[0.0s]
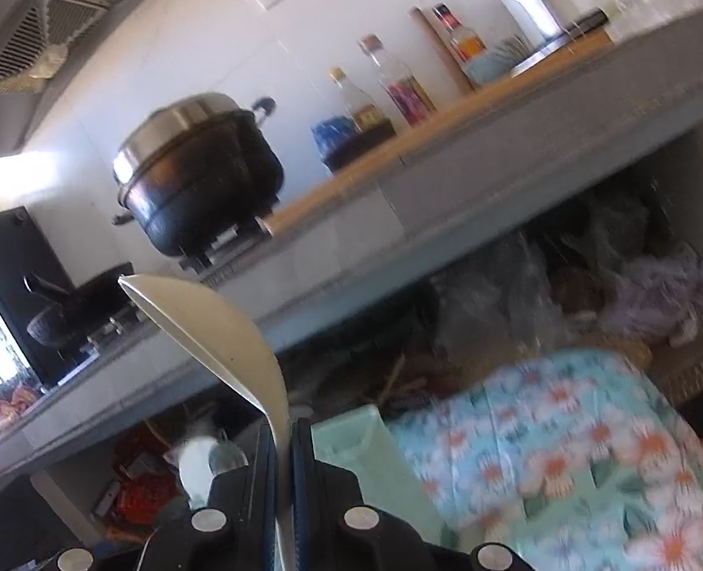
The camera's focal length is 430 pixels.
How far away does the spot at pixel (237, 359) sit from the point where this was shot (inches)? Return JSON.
{"answer_in": 4.4}
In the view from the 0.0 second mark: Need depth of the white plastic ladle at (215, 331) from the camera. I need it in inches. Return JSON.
{"answer_in": 4.4}
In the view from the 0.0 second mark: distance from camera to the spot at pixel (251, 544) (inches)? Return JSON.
{"answer_in": 2.8}
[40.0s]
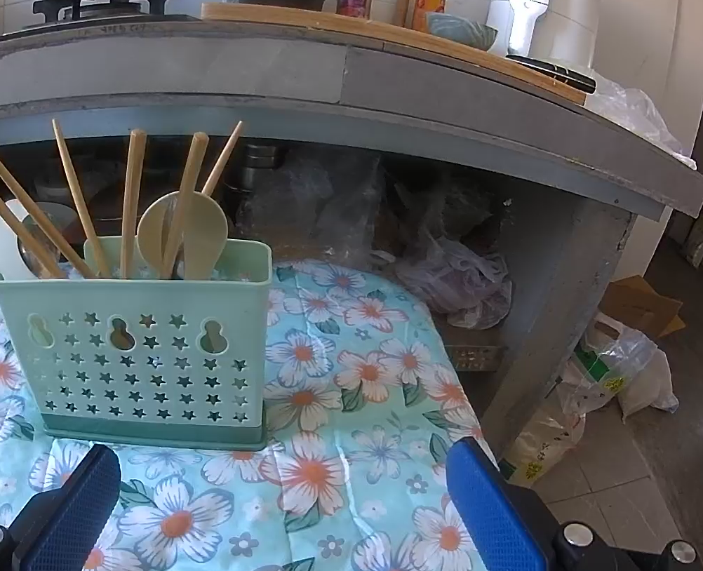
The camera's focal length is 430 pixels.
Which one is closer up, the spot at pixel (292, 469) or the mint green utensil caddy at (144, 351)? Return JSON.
{"answer": "mint green utensil caddy at (144, 351)"}
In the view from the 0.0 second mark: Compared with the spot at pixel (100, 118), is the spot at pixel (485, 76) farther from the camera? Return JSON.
{"answer": false}
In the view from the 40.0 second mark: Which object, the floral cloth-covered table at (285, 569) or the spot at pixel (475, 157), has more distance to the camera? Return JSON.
{"answer": "spot at pixel (475, 157)"}
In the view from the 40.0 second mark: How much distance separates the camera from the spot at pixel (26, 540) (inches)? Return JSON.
{"answer_in": 2.1}
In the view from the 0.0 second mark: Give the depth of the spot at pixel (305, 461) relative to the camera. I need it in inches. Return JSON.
{"answer_in": 3.8}
